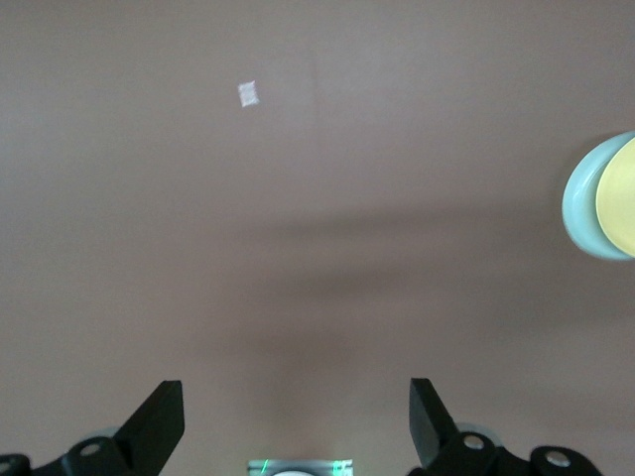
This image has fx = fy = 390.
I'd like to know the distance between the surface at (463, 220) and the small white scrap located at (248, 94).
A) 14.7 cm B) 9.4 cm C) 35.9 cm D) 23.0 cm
C
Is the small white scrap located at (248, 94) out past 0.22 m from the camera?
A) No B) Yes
B
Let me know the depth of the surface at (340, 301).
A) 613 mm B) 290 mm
A
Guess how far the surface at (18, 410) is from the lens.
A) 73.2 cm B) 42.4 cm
A
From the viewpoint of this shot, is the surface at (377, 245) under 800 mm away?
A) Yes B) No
A
